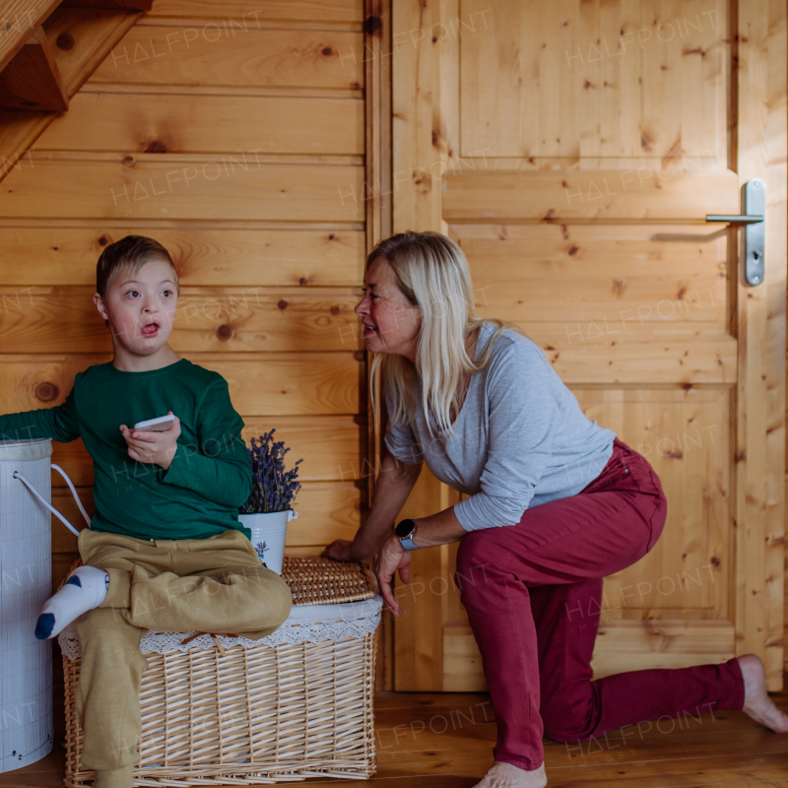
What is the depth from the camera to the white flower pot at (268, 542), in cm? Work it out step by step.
Edge pixels: (280, 511), (280, 574)
Actual size parallel to the image plane ≈ 13.2 cm
Size in the image = 574 - 511 = 63 px
Focal length ≈ 870 px
Depth = focal length × actual size / size in the image = 870 × 13.2 / 63 = 182.3 cm
